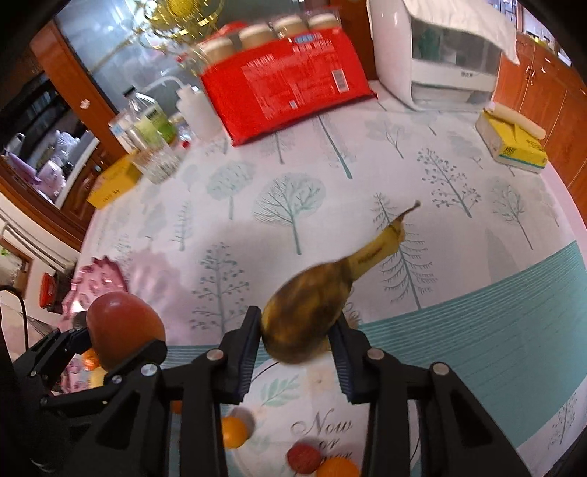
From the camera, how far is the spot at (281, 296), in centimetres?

Approx. 10.8 cm

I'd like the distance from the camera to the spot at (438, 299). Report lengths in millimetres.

Approx. 190 mm

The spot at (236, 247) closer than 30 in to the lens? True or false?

True

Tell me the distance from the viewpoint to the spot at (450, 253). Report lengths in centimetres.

Approx. 20.8 cm

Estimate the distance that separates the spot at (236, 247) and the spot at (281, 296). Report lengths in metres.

Approx. 0.178 m

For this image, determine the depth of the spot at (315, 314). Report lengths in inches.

Approx. 3.9 in

